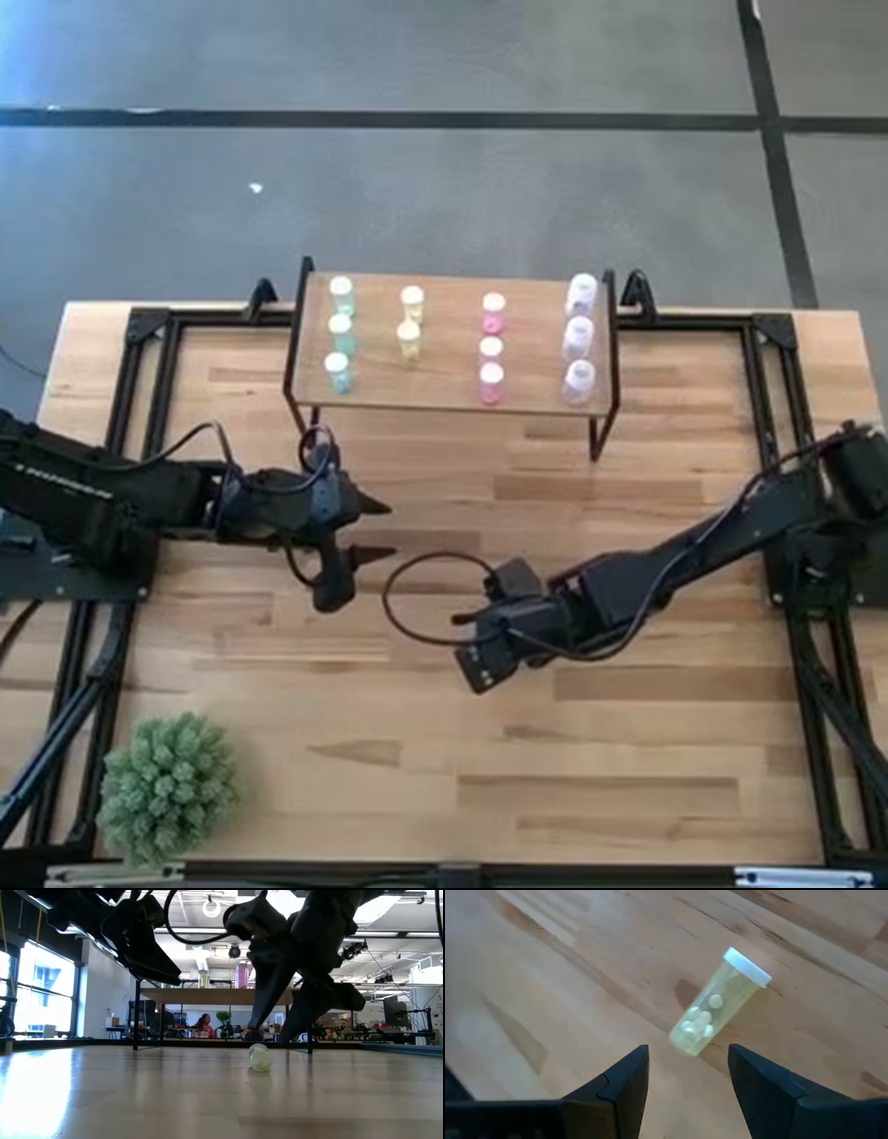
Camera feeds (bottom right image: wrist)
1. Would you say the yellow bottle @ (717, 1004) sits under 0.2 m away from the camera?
yes
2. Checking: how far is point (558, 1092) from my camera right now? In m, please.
0.208
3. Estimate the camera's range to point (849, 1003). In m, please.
0.114
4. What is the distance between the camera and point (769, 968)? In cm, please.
12.7
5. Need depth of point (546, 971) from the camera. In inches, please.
7.6
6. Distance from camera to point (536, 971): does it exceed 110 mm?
yes
